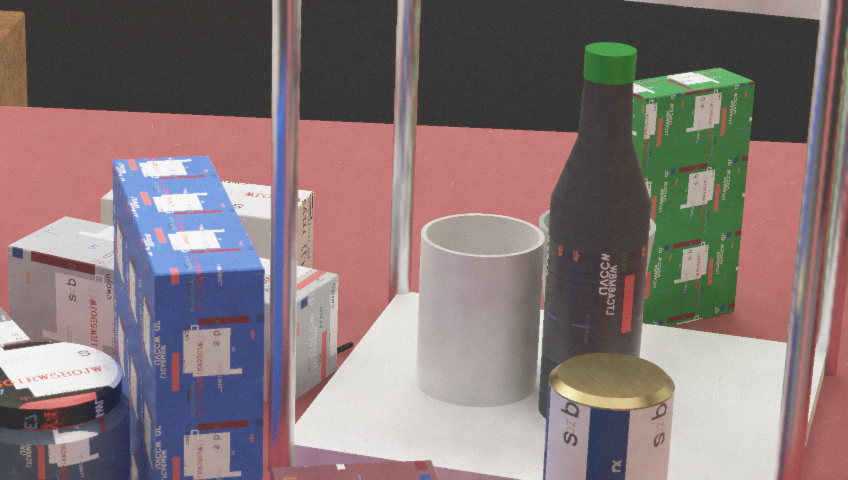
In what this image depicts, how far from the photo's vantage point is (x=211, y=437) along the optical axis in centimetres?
108.6

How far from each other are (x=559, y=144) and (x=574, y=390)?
0.795 meters

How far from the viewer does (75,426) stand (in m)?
1.084

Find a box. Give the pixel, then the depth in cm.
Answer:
(693, 189), 149.6 cm

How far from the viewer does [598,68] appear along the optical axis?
1262 millimetres

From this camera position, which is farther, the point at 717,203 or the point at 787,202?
the point at 787,202

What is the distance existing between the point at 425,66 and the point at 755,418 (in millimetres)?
2758

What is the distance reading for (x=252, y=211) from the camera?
1494mm

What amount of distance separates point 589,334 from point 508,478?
0.339 feet

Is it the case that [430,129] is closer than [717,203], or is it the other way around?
[717,203]

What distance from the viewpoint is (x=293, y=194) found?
1.235m

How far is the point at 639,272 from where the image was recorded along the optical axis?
51.23 inches

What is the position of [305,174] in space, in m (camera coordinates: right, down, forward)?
(-0.098, -0.054, 1.805)

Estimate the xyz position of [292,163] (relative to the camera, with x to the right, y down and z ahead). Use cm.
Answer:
(-7.4, -4.3, 122.7)

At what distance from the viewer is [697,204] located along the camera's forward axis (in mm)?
1503

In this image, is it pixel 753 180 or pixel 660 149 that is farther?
pixel 753 180

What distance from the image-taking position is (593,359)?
1163 millimetres

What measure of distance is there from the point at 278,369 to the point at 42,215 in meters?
0.481
